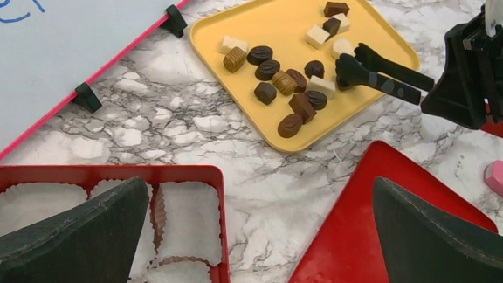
1. Relative to the red box at (4, 176), is the camera's pointing error a rightward one?
a) no
b) yes
b
2. Does the part of the red box at (4, 176) lie within pixel columns 0 to width / 2?
a) yes
b) no
a
